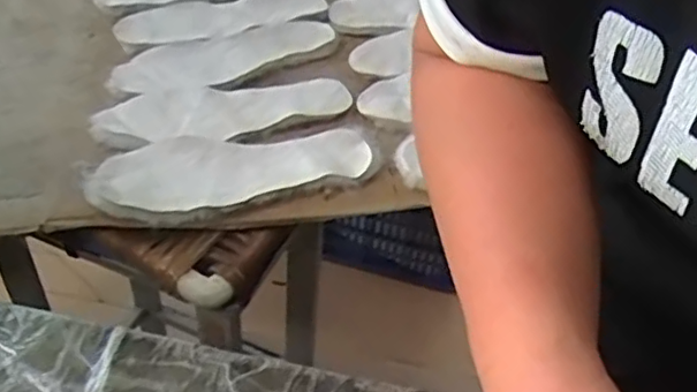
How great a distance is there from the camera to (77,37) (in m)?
0.801

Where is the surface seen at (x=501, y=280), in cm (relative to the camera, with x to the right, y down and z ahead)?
(6.0, 3.3, 27.3)

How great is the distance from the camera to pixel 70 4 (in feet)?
2.664

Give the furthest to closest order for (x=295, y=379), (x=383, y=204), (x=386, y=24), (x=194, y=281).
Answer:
1. (x=386, y=24)
2. (x=383, y=204)
3. (x=194, y=281)
4. (x=295, y=379)

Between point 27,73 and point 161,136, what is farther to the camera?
point 27,73

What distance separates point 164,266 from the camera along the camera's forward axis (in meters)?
0.614

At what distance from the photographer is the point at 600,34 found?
27.2cm

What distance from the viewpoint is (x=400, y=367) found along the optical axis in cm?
128.6

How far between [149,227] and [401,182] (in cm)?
24.4

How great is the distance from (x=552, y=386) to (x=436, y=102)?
17.2 cm

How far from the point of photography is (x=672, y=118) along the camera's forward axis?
0.264 meters

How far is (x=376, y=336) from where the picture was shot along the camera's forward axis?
126.6cm

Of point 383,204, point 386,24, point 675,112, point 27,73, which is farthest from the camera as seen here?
point 386,24

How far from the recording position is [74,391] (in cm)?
30.8

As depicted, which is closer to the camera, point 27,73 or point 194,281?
point 194,281

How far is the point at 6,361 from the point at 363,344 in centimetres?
97.4

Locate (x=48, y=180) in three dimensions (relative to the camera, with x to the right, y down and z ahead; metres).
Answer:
(-0.278, -0.014, 0.643)

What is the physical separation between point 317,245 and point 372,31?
10.93 inches

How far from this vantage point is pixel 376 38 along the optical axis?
2.845 ft

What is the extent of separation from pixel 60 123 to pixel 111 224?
13.9cm

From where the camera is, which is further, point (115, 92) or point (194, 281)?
point (115, 92)

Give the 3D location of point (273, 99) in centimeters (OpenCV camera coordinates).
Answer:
(-8.1, -10.4, 75.8)

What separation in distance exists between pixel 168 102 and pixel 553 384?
1.896ft
